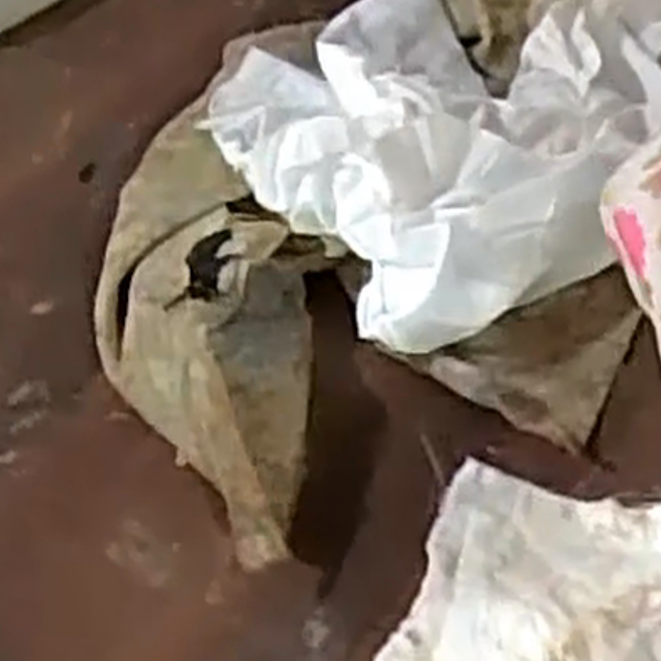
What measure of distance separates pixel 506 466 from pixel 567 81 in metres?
0.152

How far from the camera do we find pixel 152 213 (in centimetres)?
46.7

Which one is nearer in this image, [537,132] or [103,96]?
[537,132]

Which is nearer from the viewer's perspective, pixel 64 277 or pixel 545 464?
pixel 545 464

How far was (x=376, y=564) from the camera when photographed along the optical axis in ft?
1.377

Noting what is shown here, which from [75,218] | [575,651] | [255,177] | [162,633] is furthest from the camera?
[75,218]

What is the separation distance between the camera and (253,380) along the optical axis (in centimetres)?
45.3

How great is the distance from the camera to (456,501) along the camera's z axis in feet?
1.403

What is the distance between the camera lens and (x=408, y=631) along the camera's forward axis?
391 mm

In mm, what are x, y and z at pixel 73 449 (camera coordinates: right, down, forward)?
(-85, 39, 447)

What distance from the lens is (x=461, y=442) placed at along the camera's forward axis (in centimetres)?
44.1

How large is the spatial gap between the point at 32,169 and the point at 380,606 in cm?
22.3

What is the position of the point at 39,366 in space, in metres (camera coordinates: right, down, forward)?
(-0.099, 0.012, 0.460)

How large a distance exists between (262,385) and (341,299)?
1.69 inches

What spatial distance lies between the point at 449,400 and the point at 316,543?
0.218ft

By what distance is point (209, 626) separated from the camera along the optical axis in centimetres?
40.6

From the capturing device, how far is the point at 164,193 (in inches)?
18.70

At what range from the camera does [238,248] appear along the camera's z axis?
446 mm

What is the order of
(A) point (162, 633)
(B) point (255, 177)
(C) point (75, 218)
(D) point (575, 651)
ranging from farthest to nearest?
(C) point (75, 218)
(B) point (255, 177)
(A) point (162, 633)
(D) point (575, 651)

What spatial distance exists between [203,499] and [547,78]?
20.4 centimetres

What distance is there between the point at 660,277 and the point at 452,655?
17.8 centimetres

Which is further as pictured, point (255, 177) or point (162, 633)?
point (255, 177)

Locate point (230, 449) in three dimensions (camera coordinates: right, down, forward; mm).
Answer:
(-30, 35, 401)
